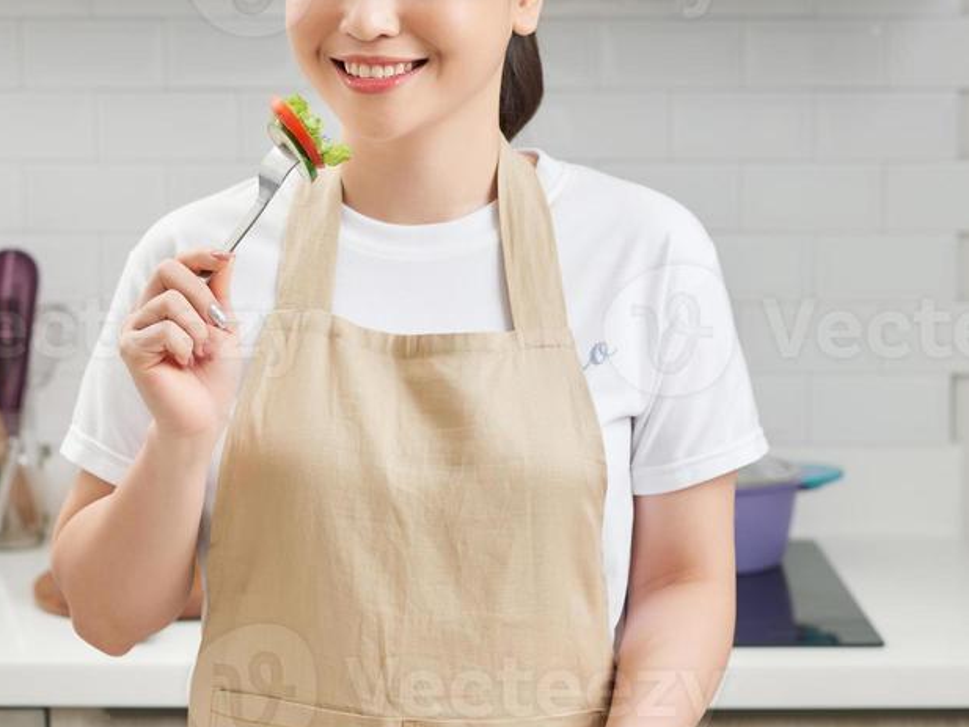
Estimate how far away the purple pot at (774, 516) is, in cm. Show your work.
Edges: (820, 463), (741, 575)
Real size: about 17.4 cm
Size in the image = sqrt((820 - 741)^2 + (575 - 463)^2) = 137 px
Focal length: about 2110 px
Depth = focal length * real size / size in the image = 2110 * 17.4 / 137 = 268.0 cm
